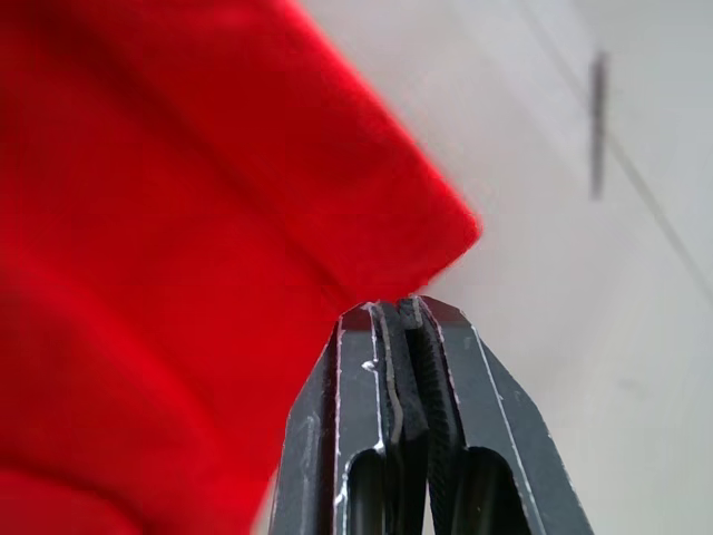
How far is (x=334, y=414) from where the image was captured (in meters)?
0.061

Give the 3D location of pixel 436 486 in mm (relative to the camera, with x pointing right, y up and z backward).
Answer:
(12, -32, -64)

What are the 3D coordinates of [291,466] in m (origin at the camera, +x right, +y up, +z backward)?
(-0.009, -0.026, -0.057)

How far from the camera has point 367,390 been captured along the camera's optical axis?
0.207 feet

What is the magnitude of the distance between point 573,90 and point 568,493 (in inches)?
5.64

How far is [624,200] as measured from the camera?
16.6 centimetres

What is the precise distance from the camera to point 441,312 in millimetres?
80

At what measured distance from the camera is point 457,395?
6.3cm

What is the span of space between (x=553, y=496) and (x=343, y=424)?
2.8 centimetres

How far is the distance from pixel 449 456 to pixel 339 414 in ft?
0.053

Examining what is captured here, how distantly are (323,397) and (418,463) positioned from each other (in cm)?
1.6

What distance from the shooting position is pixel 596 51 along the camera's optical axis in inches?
6.21

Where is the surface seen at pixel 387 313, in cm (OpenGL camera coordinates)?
(0.6, -0.9, -8.0)

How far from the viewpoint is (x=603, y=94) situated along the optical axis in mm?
160

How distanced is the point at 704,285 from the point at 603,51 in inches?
4.35

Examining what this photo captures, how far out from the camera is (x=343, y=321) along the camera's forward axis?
77mm

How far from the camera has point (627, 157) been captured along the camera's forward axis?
16.6 centimetres
